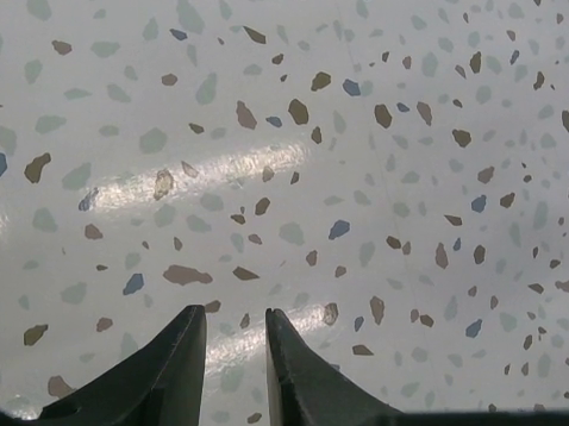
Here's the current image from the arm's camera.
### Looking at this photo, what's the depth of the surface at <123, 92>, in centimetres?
28.8

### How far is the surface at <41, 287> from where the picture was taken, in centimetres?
25.8

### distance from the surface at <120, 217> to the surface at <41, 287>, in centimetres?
6.1

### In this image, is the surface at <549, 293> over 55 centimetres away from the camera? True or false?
False.

